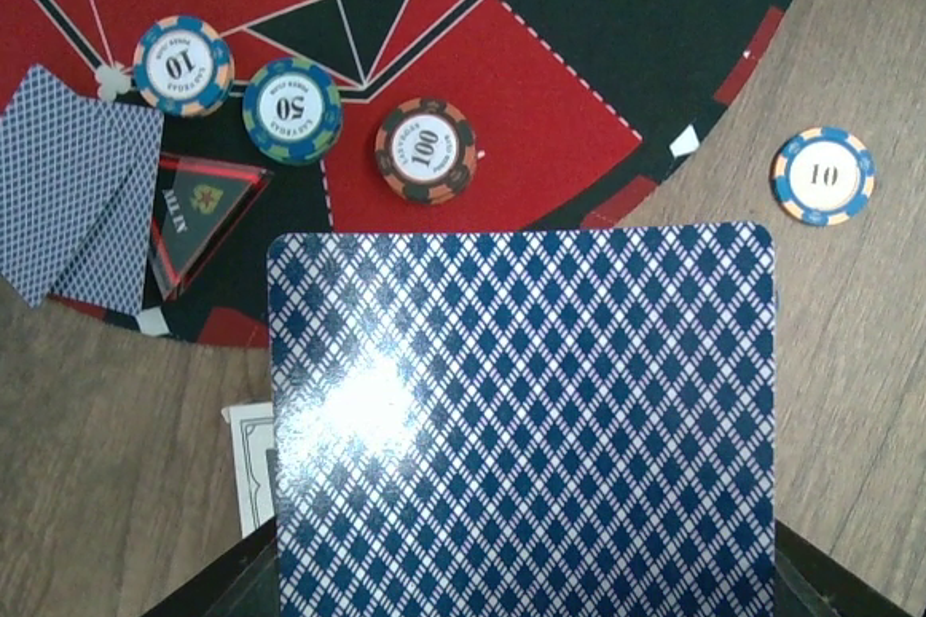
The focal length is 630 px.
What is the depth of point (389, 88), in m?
0.26
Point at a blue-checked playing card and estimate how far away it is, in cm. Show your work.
Pixel: (526, 421)
Endpoints: (279, 465), (771, 452)
Apparent size = sqrt((771 - 279)**2 + (465 - 452)**2) = 492 px
Actual size ~ 5.6 cm
Distance from the camera = focal length * actual size / apparent size = 630 * 5.6 / 492 = 7.2 cm
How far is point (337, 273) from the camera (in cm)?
7.3
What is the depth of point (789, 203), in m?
0.25
